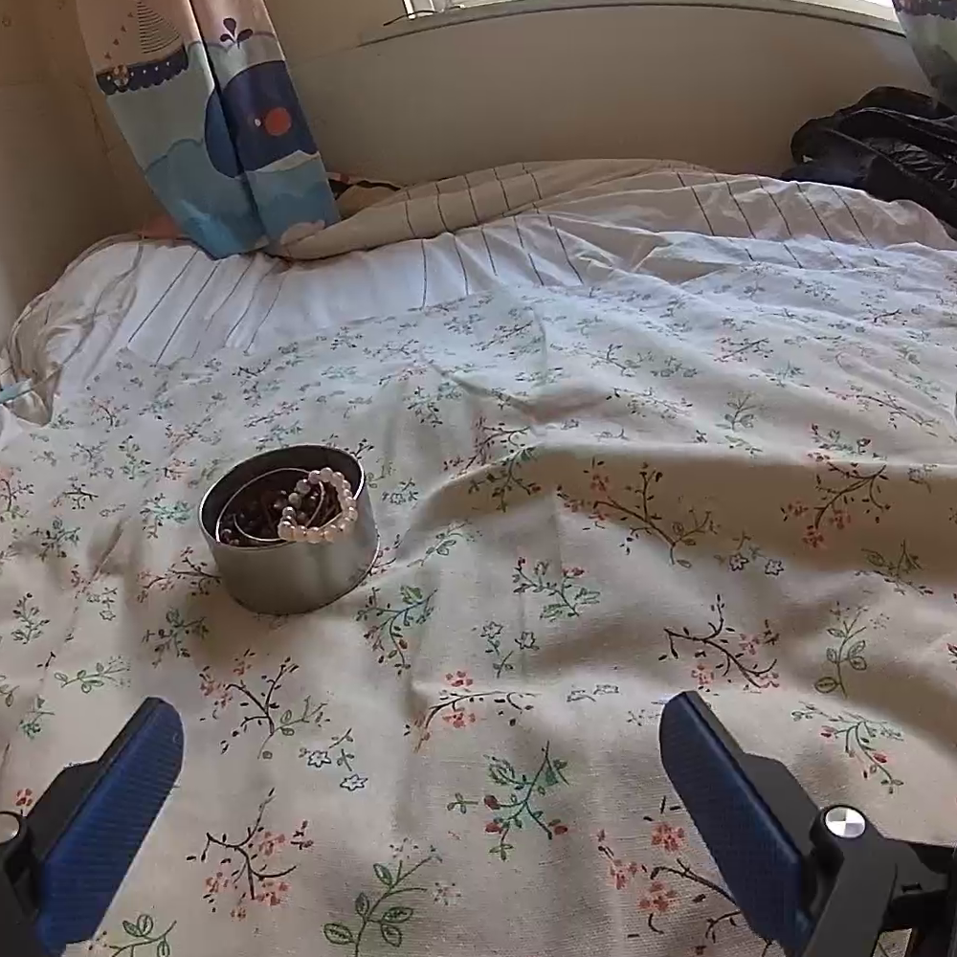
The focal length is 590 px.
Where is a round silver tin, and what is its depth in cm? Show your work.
Pixel: (292, 560)
Edges: (210, 549), (373, 513)
Span in pixels = sqrt((373 - 210)^2 + (549 - 513)^2) = 167 px
Real span ≈ 9.1 cm
Distance from the camera = focal length * real span / span in pixels = 590 * 9.1 / 167 = 32.1 cm
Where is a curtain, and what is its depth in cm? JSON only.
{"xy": [218, 91], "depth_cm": 78.0}
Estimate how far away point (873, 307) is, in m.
0.41
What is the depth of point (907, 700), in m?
0.16
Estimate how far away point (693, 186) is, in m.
0.69
